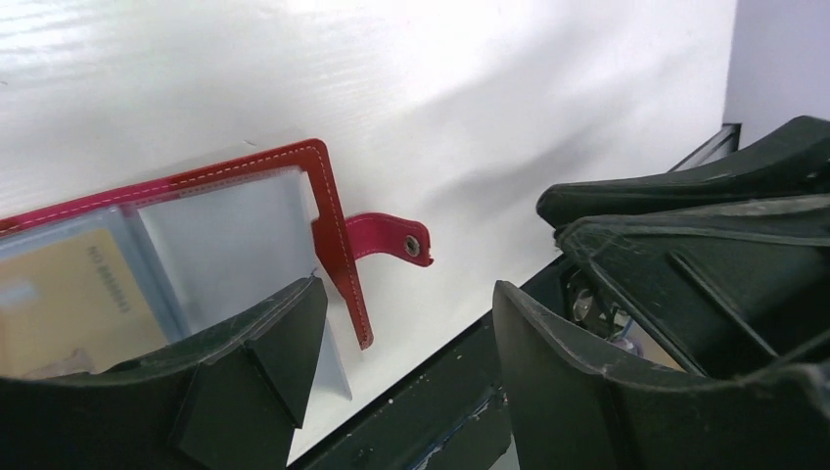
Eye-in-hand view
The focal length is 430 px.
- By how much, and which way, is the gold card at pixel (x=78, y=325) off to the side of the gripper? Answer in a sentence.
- Measured sideways from the fingers, the position of the gold card at pixel (x=78, y=325) is 0.109 m left.
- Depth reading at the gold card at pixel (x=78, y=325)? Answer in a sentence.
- Seen from the camera, the gold card at pixel (x=78, y=325) lies at a depth of 0.139 m.
